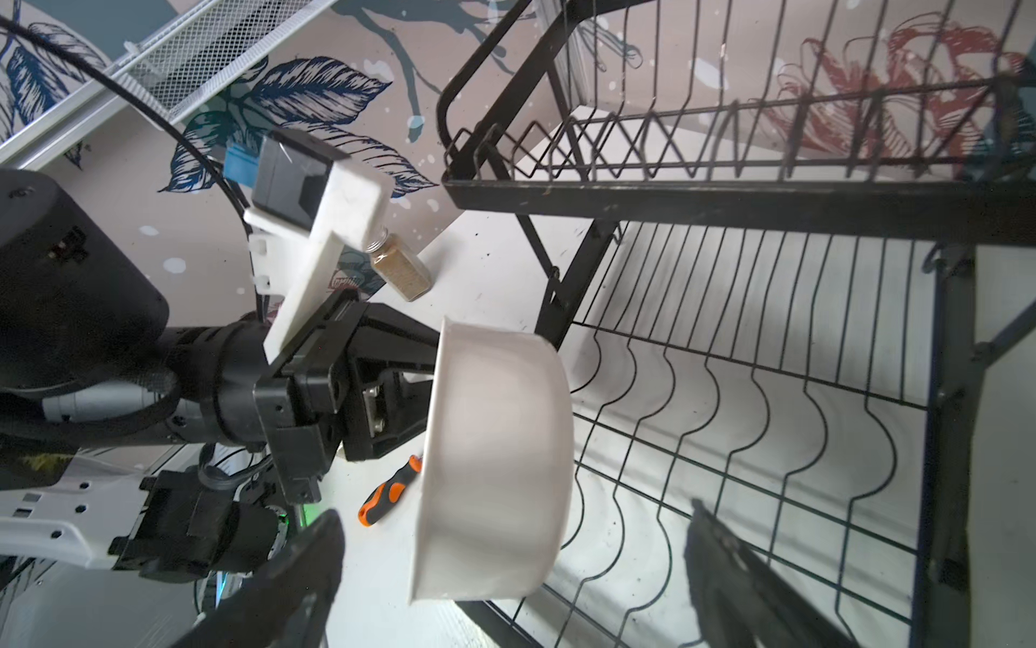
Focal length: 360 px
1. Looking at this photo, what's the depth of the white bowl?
About 4.7 in.
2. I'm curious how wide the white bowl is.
About 2.0 in.
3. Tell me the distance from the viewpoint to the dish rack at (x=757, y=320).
About 12.7 in.
